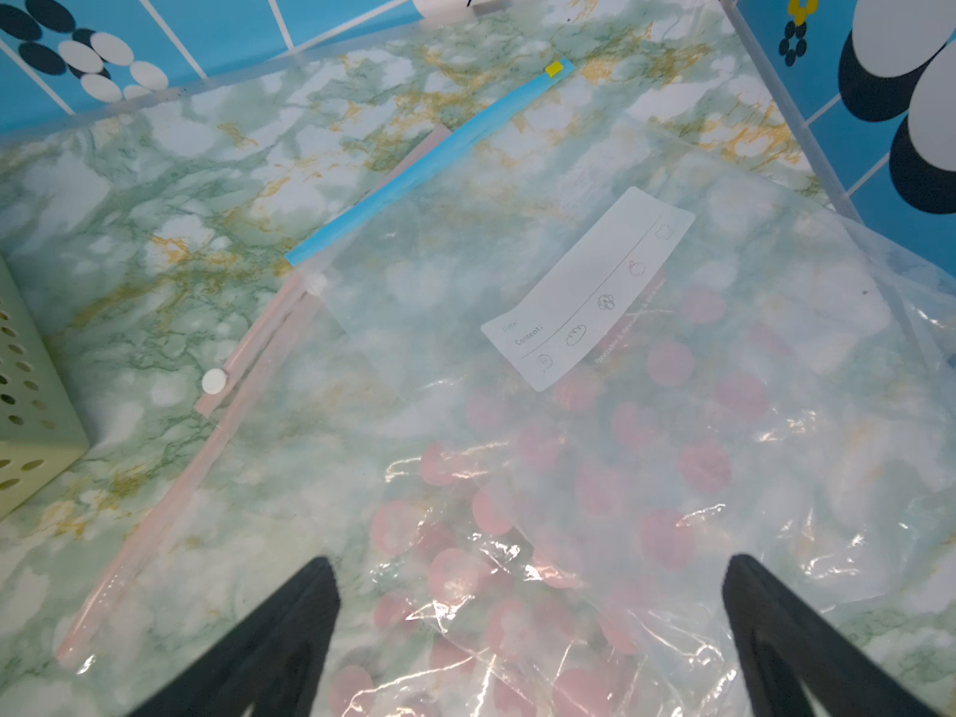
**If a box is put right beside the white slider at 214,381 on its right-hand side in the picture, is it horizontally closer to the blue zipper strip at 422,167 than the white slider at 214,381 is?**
Yes.

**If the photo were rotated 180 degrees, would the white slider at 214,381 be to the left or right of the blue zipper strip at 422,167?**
Right.

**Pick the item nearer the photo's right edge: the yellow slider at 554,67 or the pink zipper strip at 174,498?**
The yellow slider.

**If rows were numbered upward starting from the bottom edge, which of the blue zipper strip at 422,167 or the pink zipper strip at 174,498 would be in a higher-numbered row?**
The blue zipper strip.

